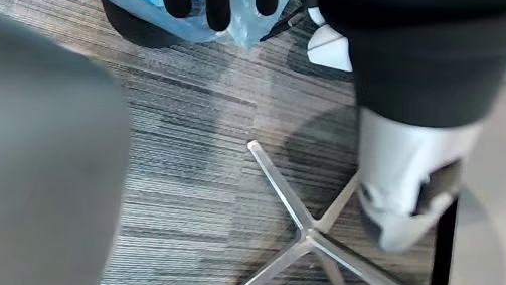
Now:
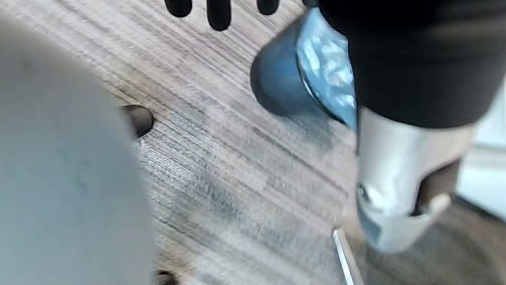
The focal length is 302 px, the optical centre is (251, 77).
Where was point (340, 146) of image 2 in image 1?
[236, 62]
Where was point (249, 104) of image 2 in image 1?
[115, 43]
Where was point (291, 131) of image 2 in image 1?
[175, 61]
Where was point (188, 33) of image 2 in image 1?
out of view
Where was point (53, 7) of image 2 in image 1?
out of view
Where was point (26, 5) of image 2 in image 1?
out of view
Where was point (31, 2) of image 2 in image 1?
out of view
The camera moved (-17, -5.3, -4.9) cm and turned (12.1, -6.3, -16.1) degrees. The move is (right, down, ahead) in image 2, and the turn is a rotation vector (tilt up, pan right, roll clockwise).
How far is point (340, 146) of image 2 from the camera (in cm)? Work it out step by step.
In image 1: (236, 62)
Lens distortion: small
Corrected for the turn = (236, 62) rotated by (-12.1, 6.3, 16.1) degrees = (265, 127)
Shift in x = 265 - 340 = -75 px
Pixels from centre = 265 - 251 = 14 px
Depth = (focal length * move right - pixels from centre * move ahead) / shift = (302 * (-17) - 14 * (-4.9)) / (-75) = (-5134 - (-68.6)) / (-75) = -5065.4 / (-75) = 67.5 cm
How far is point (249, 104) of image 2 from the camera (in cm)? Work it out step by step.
In image 1: (115, 43)
Lens distortion: small
Corrected for the turn = (115, 43) rotated by (-12.1, 6.3, 16.1) degrees = (159, 76)
Shift in x = 159 - 249 = -90 px
Pixels from centre = 159 - 251 = -92 px
Depth = (focal length * move right - pixels from centre * move ahead) / shift = (302 * (-17) - (-92) * (-4.9)) / (-90) = (-5134 - 450.8) / (-90) = -5584.8 / (-90) = 62.1 cm
